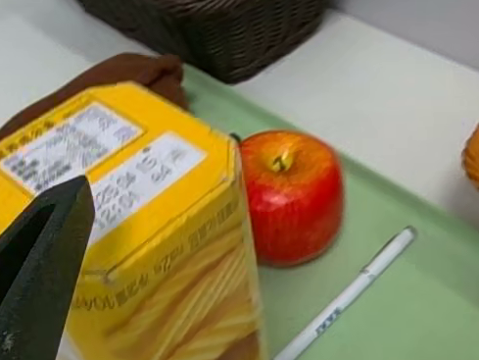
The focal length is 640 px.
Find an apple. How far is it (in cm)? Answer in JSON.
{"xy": [293, 172], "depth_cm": 37.5}
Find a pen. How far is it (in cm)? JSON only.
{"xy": [402, 240], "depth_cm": 41.8}
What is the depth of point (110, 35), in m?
0.618
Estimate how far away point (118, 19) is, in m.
0.584
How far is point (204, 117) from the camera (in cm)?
52.7
